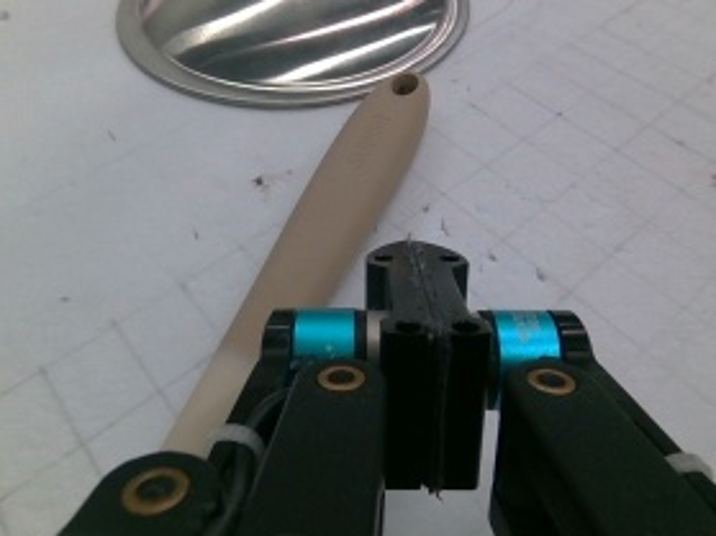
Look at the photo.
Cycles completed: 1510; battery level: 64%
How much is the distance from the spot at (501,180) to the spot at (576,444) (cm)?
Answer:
Around 13.1 centimeters
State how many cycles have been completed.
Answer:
1510 cycles have been completed.
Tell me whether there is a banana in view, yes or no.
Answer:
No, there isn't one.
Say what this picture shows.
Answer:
A black robotic gripper with bright blue parts is above a pale, marked surface, with a long beige handle-like object and a shiny round metal item beyond it.
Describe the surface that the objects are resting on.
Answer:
They rest on a whitish surface marked with faint grid lines and a few dark specks.
